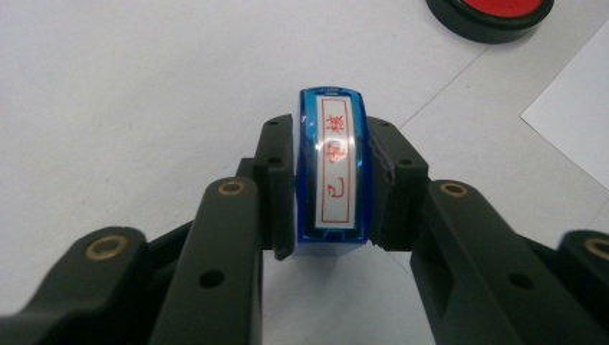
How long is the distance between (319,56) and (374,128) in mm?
72

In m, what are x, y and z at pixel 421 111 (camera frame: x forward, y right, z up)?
(0.154, 0.058, 0.030)

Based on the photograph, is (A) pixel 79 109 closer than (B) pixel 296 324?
No

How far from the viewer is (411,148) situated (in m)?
0.092

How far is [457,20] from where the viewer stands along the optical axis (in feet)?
0.539

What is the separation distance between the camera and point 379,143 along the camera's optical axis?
0.096 m

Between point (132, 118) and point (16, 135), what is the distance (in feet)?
0.160

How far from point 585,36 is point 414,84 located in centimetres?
10.9

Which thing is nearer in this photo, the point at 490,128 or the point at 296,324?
the point at 296,324

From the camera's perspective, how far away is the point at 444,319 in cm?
6.7

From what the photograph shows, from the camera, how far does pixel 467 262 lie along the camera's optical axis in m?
0.057

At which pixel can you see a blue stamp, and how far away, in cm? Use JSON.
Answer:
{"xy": [331, 171], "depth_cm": 9.3}

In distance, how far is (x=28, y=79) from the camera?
0.145 metres

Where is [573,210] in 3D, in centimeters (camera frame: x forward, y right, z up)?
(14.3, 12.5, -1.8)

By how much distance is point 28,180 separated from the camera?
0.130 m

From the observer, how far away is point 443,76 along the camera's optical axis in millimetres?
161
